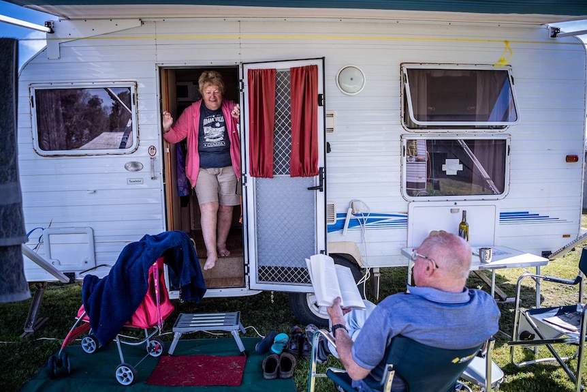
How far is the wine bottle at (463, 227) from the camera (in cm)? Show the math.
Edge pixels: (464, 209), (464, 239)
Actual size across the line of sight ≈ 29.1 cm
Size in the image = 239 - 209 = 30 px
Focal length ≈ 420 px
Distance = focal length × actual size / size in the image = 420 × 29.1 / 30 = 407.4 cm
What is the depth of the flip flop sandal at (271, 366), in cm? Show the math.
Edge pixels: (270, 354), (270, 379)
Actual size across the line of sight ≈ 20.3 cm
Size in the image = 379 - 354 = 25 px
Distance = focal length × actual size / size in the image = 420 × 20.3 / 25 = 341.0 cm
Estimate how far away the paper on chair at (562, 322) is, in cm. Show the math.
Edge pixels: (542, 319), (580, 319)
Actual size across the line of sight ≈ 28.7 cm
Size in the image = 580 - 542 = 38 px
Distance = focal length × actual size / size in the image = 420 × 28.7 / 38 = 317.2 cm
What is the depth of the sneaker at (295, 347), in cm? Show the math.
Edge pixels: (300, 334), (296, 358)
Actual size across the line of sight ≈ 20.9 cm
Size in the image = √((300 - 296)² + (358 - 334)²) = 24 px
Distance = focal length × actual size / size in the image = 420 × 20.9 / 24 = 365.8 cm
